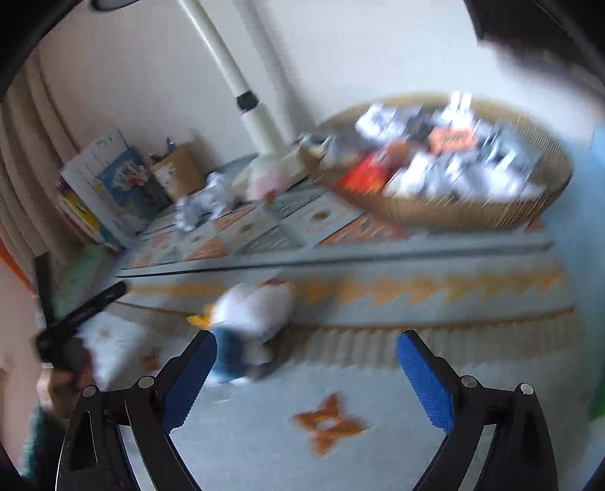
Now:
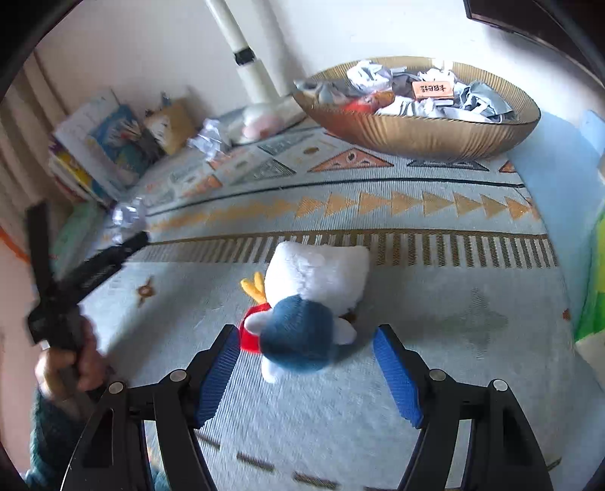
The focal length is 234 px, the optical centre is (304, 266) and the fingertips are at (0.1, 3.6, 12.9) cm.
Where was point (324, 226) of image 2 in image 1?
[337, 320]
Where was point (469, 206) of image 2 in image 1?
[496, 283]
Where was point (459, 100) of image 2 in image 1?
[482, 153]
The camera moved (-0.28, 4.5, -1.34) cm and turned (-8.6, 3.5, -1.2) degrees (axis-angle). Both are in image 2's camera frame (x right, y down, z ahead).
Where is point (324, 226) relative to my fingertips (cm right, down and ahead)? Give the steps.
In image 1: (337, 320)
Lens distortion: small
Without the rotation = (337, 320) rotated by (8.6, -3.5, 1.2) degrees = (321, 284)
Shift in y = 284 - 226 = 58 px
Pixels from centre = 284 - 266 = 18 px
Depth = (focal length * move down - pixels from centre * move ahead) / shift = (234 * 4.5 - 18 * (-1.34)) / 58 = (1053 - (-24.12)) / 58 = 1077.12 / 58 = 18.6 cm
Right of the camera = (x - centre x) * depth / focal length = (324 - 304) * 18.6 / 234 = 1.6 cm
Down from the camera = (y - centre y) * depth / focal length = (226 - 266) * 18.6 / 234 = -3.2 cm
Offset = (right, down, depth) - fingertips = (1.6, -3.2, 18.6) - (0.1, 3.6, 12.9) = (1.5, -6.8, 5.7) cm
Between the fingers? no
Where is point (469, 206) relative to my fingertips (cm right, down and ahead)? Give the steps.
In image 1: (496, 283)
Lens distortion: too large to triangulate
Estimated depth ~ 15.0 cm
Right of the camera ~ 13.3 cm
Down from the camera ~ -4.9 cm
Offset = (right, down, depth) - fingertips = (13.3, -4.9, 15.0) - (0.1, 3.6, 12.9) = (13.2, -8.5, 2.1) cm
Between the fingers? no
